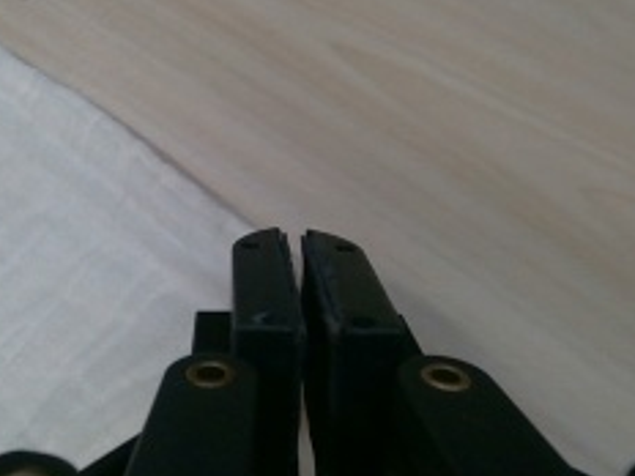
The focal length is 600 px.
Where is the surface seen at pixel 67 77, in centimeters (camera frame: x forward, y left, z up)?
(15.3, 6.8, 4.4)

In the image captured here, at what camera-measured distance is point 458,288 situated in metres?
0.142

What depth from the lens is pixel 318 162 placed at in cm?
15.2

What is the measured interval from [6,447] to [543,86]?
16.0cm

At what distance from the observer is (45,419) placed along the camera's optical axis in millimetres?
116

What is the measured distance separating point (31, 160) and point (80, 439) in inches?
2.76

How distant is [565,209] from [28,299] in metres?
0.129

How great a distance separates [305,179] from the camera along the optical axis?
0.149 metres

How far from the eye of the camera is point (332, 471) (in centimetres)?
7.8

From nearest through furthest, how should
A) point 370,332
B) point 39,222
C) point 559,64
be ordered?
point 370,332 → point 39,222 → point 559,64

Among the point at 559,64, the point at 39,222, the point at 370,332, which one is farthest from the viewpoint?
the point at 559,64

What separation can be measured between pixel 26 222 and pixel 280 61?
80 mm

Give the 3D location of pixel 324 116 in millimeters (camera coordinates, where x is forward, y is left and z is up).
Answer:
(158, -1, 32)

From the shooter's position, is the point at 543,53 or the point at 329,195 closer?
the point at 329,195

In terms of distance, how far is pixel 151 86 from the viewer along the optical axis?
0.510ft

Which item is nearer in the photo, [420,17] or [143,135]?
[143,135]

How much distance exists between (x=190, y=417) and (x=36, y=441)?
7.2cm

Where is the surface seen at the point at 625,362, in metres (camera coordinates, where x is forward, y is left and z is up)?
(0.139, -0.066, -0.027)

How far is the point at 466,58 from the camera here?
0.565 feet

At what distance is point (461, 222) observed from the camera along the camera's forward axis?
149mm

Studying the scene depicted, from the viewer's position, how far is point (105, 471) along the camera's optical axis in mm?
60

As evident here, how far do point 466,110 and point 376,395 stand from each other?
108 mm
